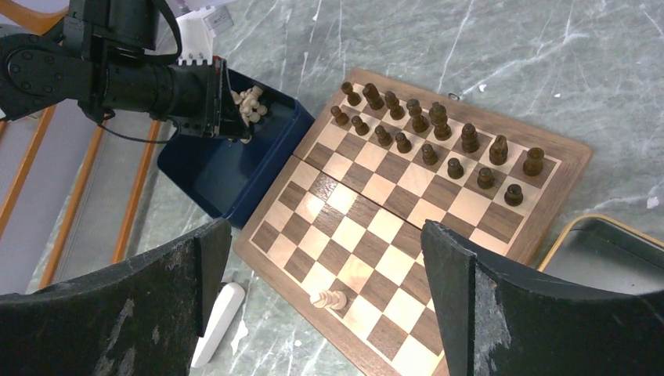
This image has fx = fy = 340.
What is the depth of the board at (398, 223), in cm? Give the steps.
Actual size ≈ 28.5 cm
Edge pixels: (324, 335), (476, 108)
Size in the image = √((476 - 324)² + (335 - 108)²) = 273 px
Depth = focal length × actual size / size in the image = 340 × 28.5 / 273 = 35.5 cm
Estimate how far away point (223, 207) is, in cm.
49.0
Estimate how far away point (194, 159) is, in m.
0.541
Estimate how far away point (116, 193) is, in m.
0.601
